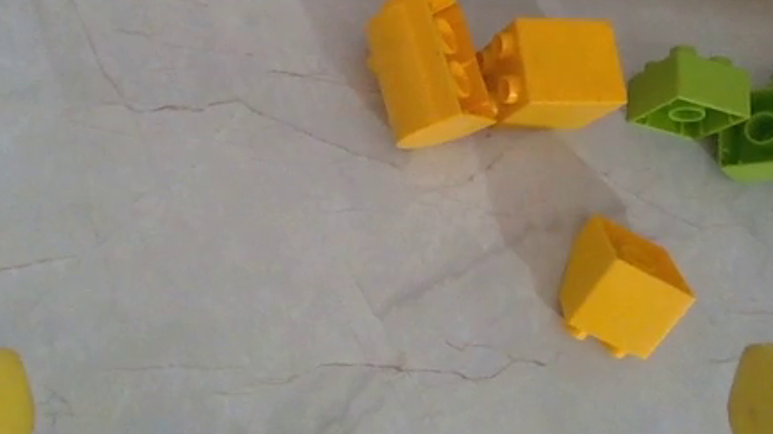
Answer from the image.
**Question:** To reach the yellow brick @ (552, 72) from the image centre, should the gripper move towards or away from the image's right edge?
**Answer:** Towards.

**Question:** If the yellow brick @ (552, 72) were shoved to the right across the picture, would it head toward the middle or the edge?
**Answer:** The edge.

